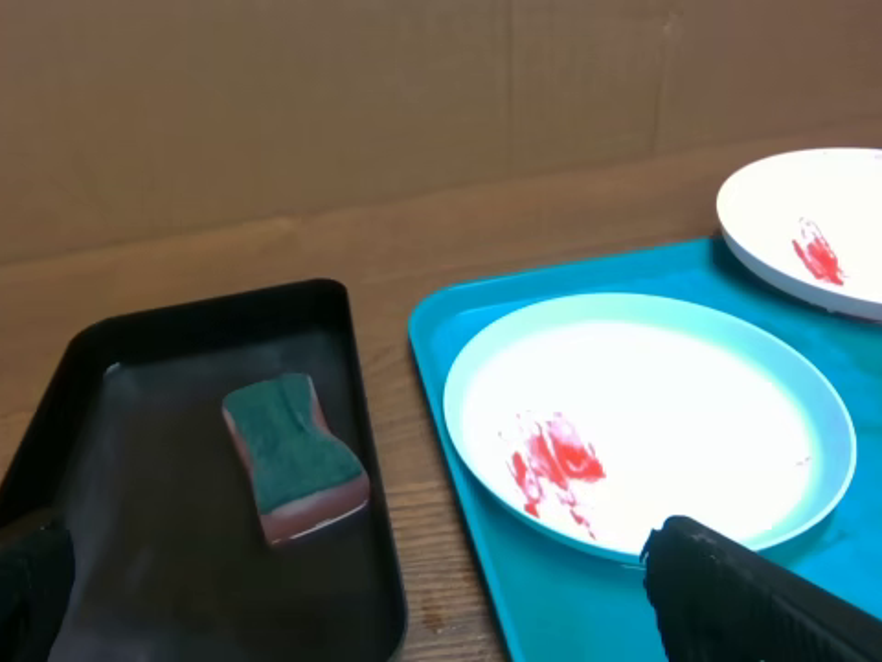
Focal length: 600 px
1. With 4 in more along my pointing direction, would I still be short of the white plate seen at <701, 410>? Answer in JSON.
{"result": true}
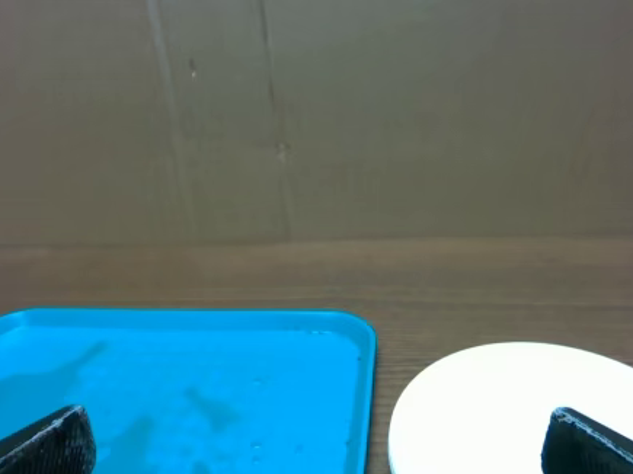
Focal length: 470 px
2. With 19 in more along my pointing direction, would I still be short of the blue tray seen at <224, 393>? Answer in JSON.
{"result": false}
